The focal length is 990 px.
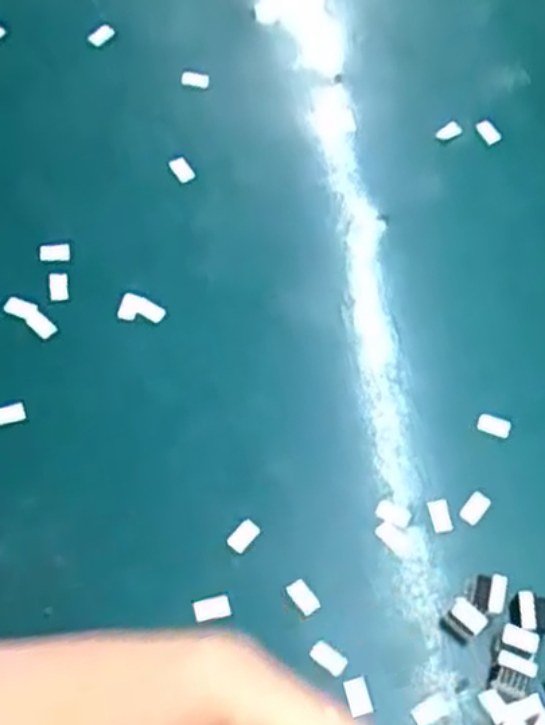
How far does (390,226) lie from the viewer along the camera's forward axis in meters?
0.411

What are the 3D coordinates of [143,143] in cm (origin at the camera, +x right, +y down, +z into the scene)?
(-5.5, -9.2, 42.4)

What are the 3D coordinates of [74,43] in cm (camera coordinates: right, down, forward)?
(-8.8, -14.1, 45.0)

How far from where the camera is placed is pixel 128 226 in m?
0.403

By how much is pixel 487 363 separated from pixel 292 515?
100 mm

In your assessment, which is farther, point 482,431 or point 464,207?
point 464,207

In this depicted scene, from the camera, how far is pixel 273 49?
1.516 ft

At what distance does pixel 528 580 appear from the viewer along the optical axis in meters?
0.334

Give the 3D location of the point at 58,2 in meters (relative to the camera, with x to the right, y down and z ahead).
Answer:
(-0.098, -0.164, 0.461)

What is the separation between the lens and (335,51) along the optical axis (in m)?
0.455

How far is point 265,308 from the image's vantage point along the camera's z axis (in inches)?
15.14

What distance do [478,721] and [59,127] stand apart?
11.41 inches

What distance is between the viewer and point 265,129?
0.430 metres

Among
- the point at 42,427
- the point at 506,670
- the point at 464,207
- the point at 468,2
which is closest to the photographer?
the point at 506,670

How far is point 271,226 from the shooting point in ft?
1.314

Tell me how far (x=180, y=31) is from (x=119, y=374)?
0.186 meters

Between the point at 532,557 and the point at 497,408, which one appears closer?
the point at 532,557

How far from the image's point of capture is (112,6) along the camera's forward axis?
468 millimetres

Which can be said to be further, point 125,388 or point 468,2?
point 468,2

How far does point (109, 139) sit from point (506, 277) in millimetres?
176

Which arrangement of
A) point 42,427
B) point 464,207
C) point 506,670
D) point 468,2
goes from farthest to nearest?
point 468,2 > point 464,207 > point 42,427 > point 506,670

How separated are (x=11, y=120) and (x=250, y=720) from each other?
0.325 metres

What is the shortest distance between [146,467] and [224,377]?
0.047 m
